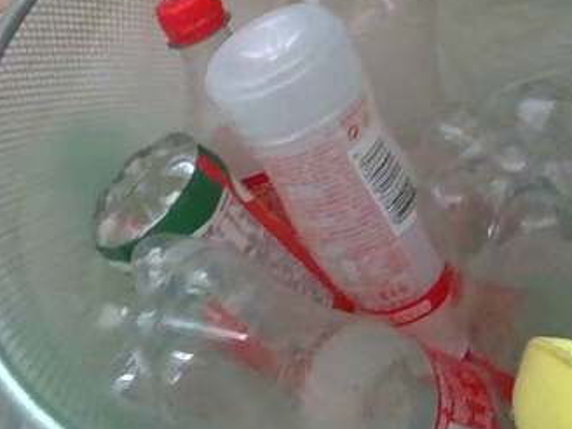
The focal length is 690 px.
Distance of the red-capped bottle near (194, 14) from the gripper fingertips?
Answer:
22.3 cm
How much farther forward along the tool axis is the white-capped red-labelled bottle near (325, 145) than the fingertips?
Answer:
14.7 cm
If we only count the gripper's forward direction, how far is the green-labelled bottle near (159, 206) from the fingertips?
Answer:
15.3 cm
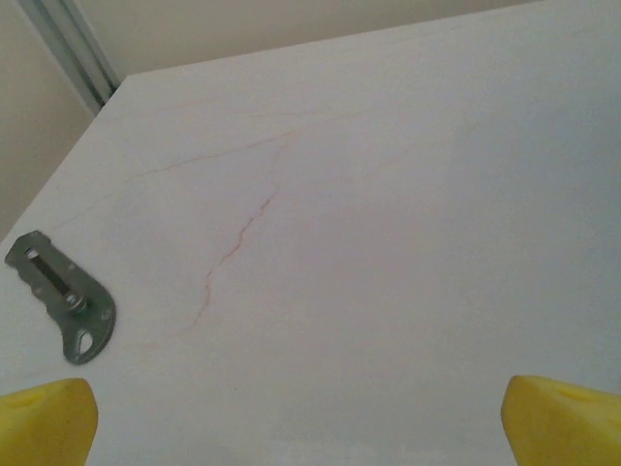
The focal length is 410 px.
Distance of the metal bracket near (62, 300) from the gripper fingertips?
Answer:
19.5 cm
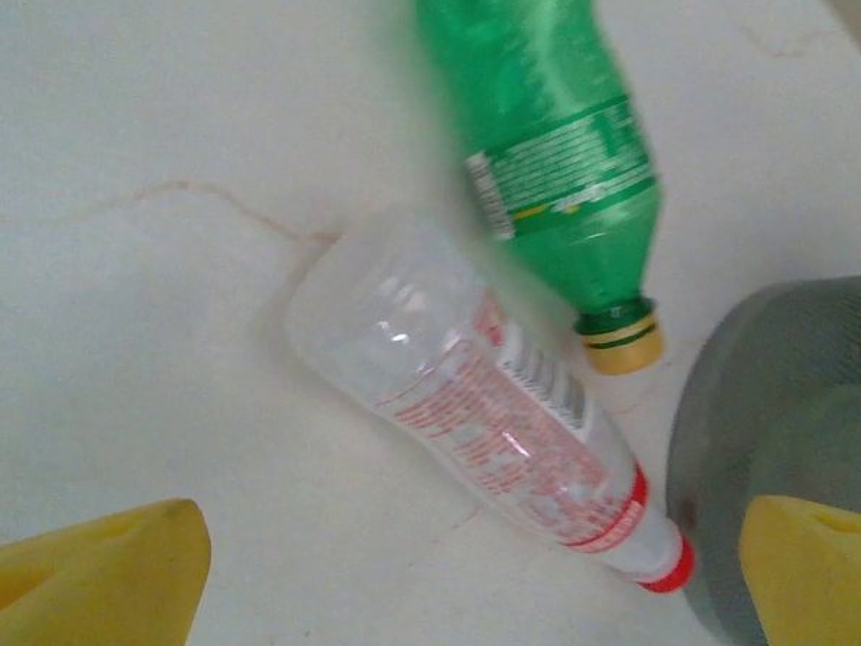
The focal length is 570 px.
Distance of the green bottle near (557, 142) from the gripper fingertips?
Answer:
12.4 cm
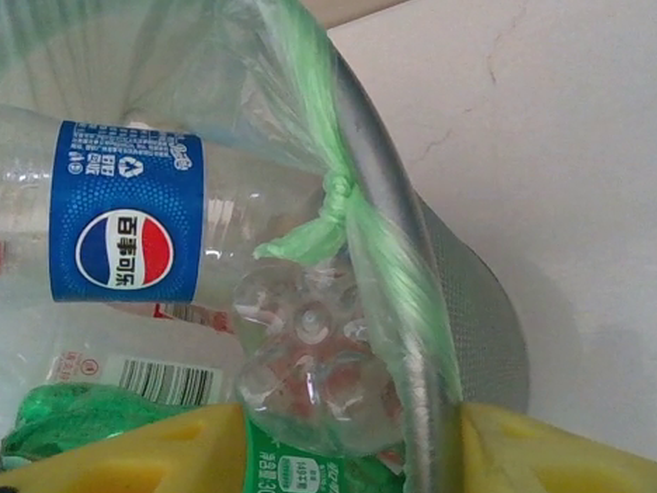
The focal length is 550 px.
Distance of the blue bottle near (127, 226) from the gripper fingertips?
Answer:
9.3 cm
